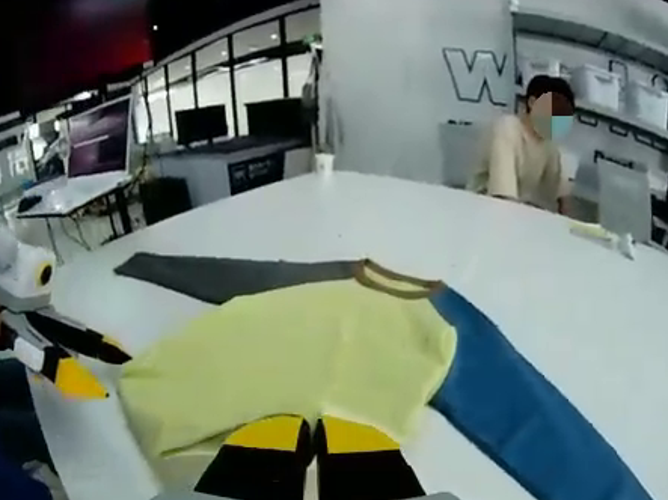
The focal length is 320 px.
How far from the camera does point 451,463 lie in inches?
8.41

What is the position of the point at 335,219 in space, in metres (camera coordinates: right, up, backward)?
(0.004, 0.072, -0.748)

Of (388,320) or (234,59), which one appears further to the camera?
(234,59)

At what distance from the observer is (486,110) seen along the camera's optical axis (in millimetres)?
2318

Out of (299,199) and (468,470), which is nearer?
(468,470)

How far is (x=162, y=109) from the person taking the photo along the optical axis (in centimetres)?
456.1

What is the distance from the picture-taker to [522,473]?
0.188 metres

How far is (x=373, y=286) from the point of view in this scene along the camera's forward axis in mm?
459

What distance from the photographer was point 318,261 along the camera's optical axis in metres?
0.552

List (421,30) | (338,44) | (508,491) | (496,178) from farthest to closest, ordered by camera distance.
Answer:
(338,44) → (421,30) → (496,178) → (508,491)

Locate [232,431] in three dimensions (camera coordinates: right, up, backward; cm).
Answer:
(-8.5, -15.9, -23.8)

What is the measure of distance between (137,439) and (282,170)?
263.0cm

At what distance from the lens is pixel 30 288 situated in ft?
0.660

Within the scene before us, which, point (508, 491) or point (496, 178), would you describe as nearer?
point (508, 491)

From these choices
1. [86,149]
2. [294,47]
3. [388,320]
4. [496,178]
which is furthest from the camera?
[294,47]

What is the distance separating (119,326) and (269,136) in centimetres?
292.9

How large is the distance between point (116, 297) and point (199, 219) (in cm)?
37.3

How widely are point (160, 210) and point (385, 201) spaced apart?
2432mm

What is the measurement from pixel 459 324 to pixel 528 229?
51.7 cm

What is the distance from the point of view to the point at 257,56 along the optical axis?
350.1 centimetres

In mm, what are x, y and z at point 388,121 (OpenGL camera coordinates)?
(515, 1177, -2754)

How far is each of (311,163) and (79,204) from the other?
98.34 inches

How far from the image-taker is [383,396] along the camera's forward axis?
0.276 meters
